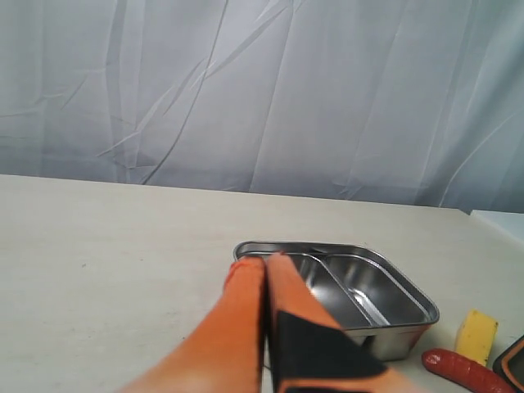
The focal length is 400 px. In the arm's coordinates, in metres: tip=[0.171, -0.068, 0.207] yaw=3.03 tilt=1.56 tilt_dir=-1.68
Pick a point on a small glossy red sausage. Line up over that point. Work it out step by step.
Small glossy red sausage: at (444, 363)
Going straight down, the gripper lands: below the image
Offset right in the image ≈ 0.263 m
Offset up in the image ≈ 0.229 m
Image right, in the arm's axes = (cos(yaw), sin(yaw)) = (cos(3.03), sin(3.03)) = (-0.994, 0.111)
Image up, in the arm's axes = (-sin(yaw), cos(yaw)) = (-0.111, -0.994)
Move = offset right × image right + offset up × image up = 0.263 × (-0.994, 0.111) + 0.229 × (-0.111, -0.994) = (-0.287, -0.198) m
Goal = tip + move = (0.171, -0.068) + (-0.287, -0.198) = (-0.116, -0.266) m
Length of the move = √((-0.287)² + (-0.198)²) = 0.349 m
Lined up already (within 0.02 m)? 0.349 ≥ 0.02, so no
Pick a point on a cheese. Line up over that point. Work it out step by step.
Cheese: at (476, 336)
Going straight down, the gripper lands: below the image
Offset right in the image ≈ 0.307 m
Offset up in the image ≈ 0.263 m
Image right, in the arm's axes = (cos(yaw), sin(yaw)) = (cos(3.03), sin(3.03)) = (-0.994, 0.111)
Image up, in the arm's axes = (-sin(yaw), cos(yaw)) = (-0.111, -0.994)
Move = offset right × image right + offset up × image up = 0.307 × (-0.994, 0.111) + 0.263 × (-0.111, -0.994) = (-0.334, -0.227) m
Goal = tip + move = (0.171, -0.068) + (-0.334, -0.227) = (-0.163, -0.295) m
Length of the move = √((-0.334)² + (-0.227)²) = 0.404 m
Lined up already (within 0.02 m)? 0.404 ≥ 0.02, so no
